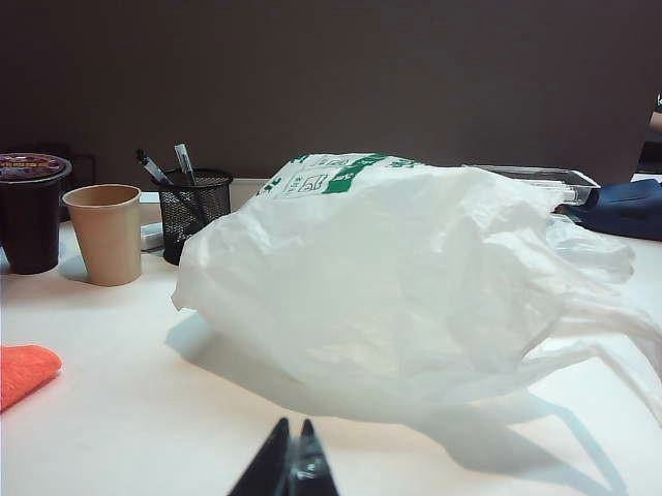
Q1. Which side of the gripper, left or right, faces away from the paper cup in the camera image?
A1. Right

Q2. If this photo were mirrored horizontally, on which side of the paper cup would the gripper appear, right or left?
A2. Left

